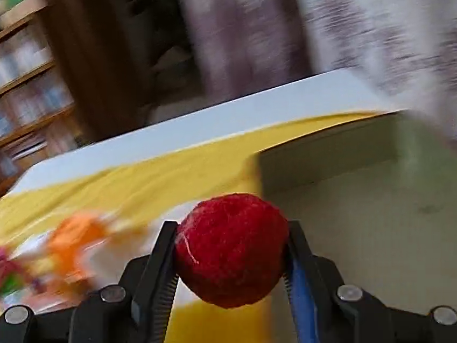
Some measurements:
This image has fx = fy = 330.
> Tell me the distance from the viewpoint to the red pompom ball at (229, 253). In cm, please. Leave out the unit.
9.6
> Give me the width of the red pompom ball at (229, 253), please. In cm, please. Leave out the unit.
3.4
